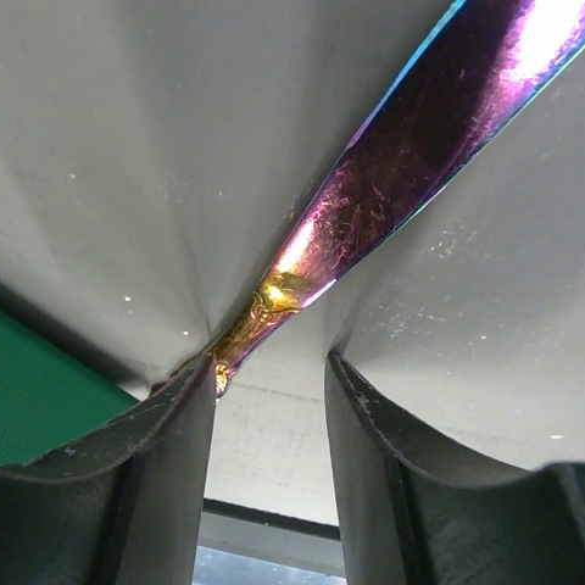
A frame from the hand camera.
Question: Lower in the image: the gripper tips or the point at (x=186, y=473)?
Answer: the point at (x=186, y=473)

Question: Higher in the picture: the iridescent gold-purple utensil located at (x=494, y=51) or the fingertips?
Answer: the iridescent gold-purple utensil located at (x=494, y=51)

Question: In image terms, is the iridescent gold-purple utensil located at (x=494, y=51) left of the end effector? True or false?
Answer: false

